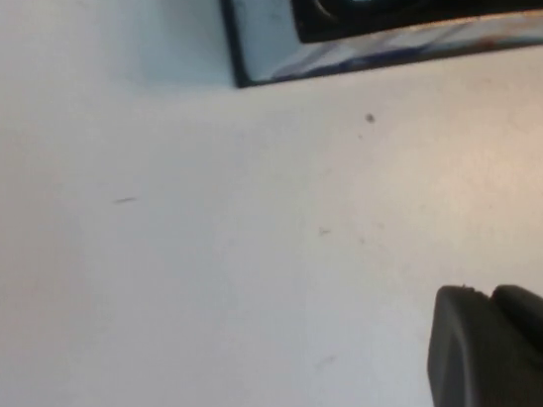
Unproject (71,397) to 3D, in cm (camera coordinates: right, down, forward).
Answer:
(-5.1, 5.0, 15.3)

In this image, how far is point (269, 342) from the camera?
0.575 ft

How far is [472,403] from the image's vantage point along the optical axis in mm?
68

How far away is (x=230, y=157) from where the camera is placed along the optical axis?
0.605 ft

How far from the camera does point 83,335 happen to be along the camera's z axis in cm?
15.7

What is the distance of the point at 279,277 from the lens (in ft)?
0.593

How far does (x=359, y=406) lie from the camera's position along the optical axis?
0.597ft

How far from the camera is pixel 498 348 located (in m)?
0.085

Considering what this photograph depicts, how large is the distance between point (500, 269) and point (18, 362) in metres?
0.160

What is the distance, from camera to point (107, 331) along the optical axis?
6.27 inches

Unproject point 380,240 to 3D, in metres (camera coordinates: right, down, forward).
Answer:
(0.036, 0.012, 0.198)

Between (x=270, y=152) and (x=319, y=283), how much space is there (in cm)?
4.4

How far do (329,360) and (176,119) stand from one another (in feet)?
0.283

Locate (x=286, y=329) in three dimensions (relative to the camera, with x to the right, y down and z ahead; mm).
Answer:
(5, 38, 178)

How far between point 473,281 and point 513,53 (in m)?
0.091

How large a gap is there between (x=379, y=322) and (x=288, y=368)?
3.5 cm

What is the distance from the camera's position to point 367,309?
19.1 centimetres

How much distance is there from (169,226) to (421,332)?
9.0 cm
